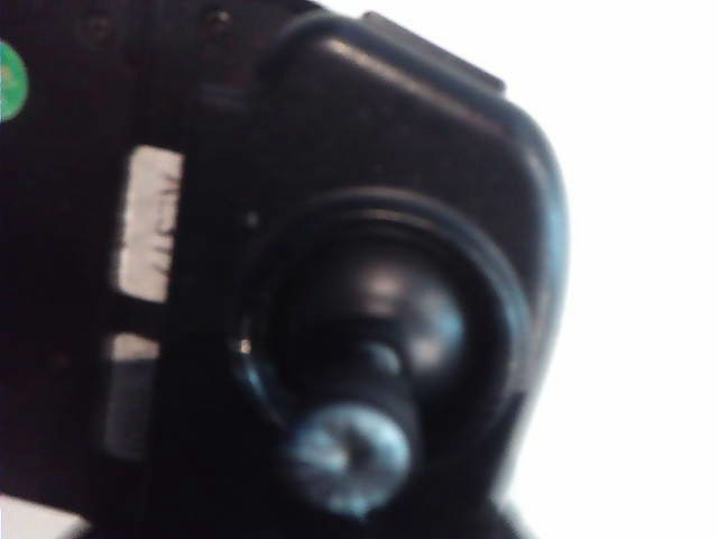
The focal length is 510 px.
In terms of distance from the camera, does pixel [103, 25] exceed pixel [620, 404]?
no
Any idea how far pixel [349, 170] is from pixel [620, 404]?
roughly 0.070 m
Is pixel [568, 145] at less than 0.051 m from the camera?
no
